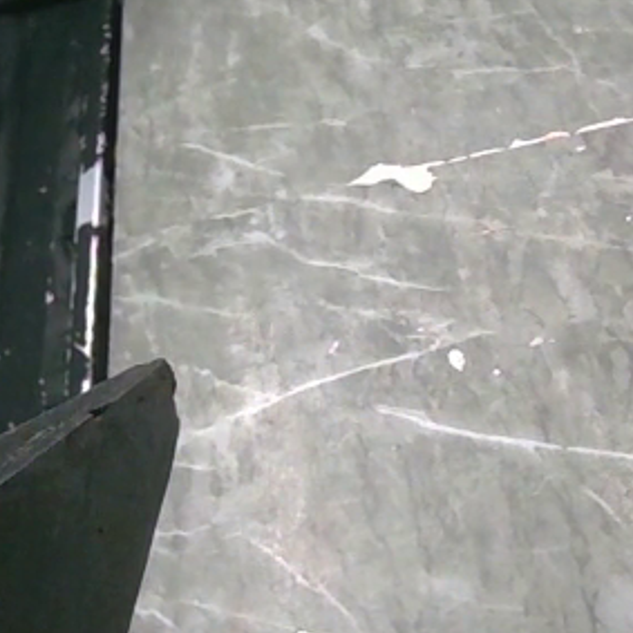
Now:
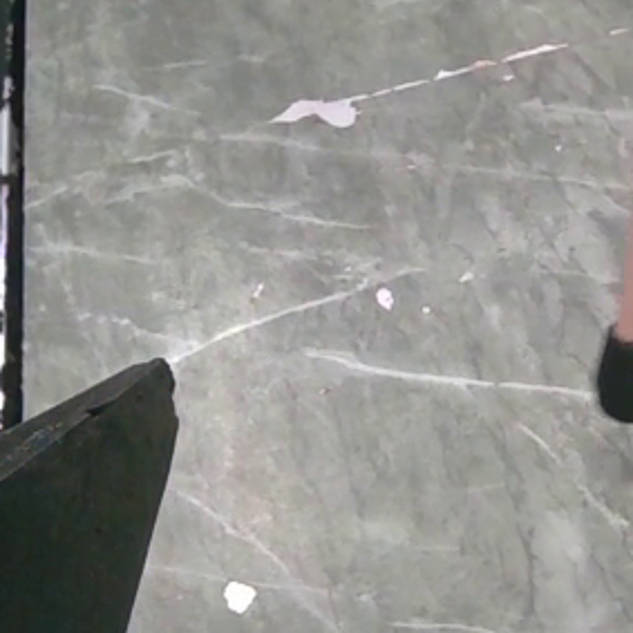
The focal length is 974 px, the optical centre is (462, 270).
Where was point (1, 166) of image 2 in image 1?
[92, 218]
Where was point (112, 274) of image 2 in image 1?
[195, 325]
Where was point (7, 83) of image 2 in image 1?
[101, 139]
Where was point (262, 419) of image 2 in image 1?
[335, 472]
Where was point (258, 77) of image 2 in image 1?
[339, 140]
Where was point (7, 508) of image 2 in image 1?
on the gripper
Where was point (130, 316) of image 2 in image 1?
[211, 367]
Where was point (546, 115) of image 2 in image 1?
[617, 186]
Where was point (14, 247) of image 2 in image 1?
[102, 296]
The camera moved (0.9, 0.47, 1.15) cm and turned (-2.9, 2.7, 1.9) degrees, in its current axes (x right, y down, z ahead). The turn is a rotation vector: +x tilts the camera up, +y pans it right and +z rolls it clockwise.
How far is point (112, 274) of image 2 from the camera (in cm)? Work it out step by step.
Match in image 1: (195, 325)
Lens distortion: small
Without the rotation = (195, 325) rotated by (2.9, -2.7, -1.9) degrees = (147, 286)
Shift in x = 147 − 112 = 35 px
Pixels from centre = 147 − 462 = -315 px
Depth = (focal length × move right − pixels from centre × move ahead) / shift = (974 × 0.9 − (-315) × 1.15) / 35 = (876.6 − (-362.25)) / 35 = 1238.85 / 35 = 35.4 cm
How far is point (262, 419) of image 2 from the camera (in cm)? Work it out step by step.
Match in image 1: (335, 472)
Lens distortion: small
Without the rotation = (335, 472) rotated by (2.9, -2.7, -1.9) degrees = (295, 427)
Shift in x = 295 − 262 = 33 px
Pixels from centre = 295 − 462 = -167 px
Depth = (focal length × move right − pixels from centre × move ahead) / shift = (974 × 0.9 − (-167) × 1.15) / 33 = (876.6 − (-192.05)) / 33 = 1068.65 / 33 = 32.4 cm
